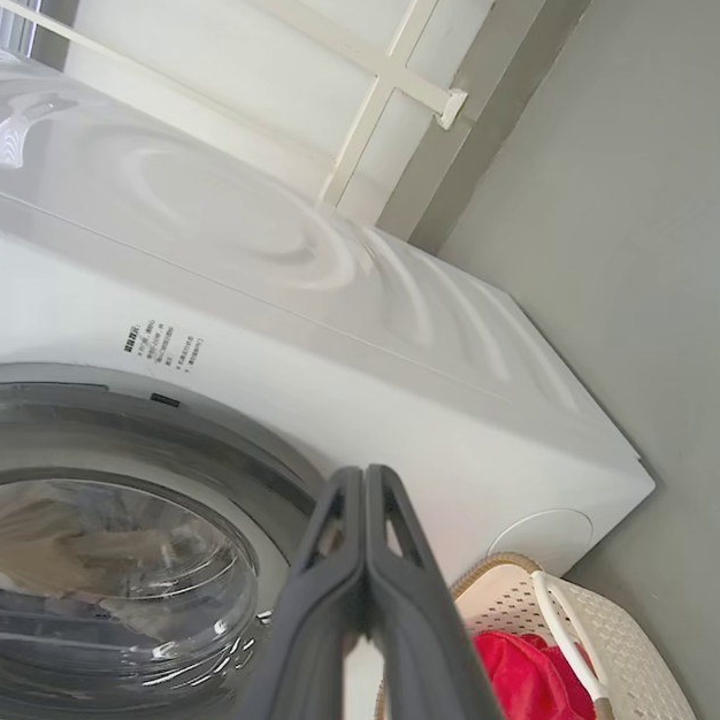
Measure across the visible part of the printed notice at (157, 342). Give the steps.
Physical span ≈ 5.0 cm
Edges: (129, 331), (197, 358)
Span in pixels = √((197 - 129)² + (358 - 331)²) = 73 px
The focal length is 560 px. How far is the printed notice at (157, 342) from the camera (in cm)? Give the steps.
Depth = focal length · physical span / span in pixels = 560 · 5.0 / 73 = 38.4 cm
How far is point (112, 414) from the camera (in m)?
0.383
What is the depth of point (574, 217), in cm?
84.8
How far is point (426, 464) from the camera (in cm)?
49.1
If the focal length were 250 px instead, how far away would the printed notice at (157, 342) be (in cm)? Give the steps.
Depth = focal length · physical span / span in pixels = 250 · 5.0 / 73 = 17.1 cm
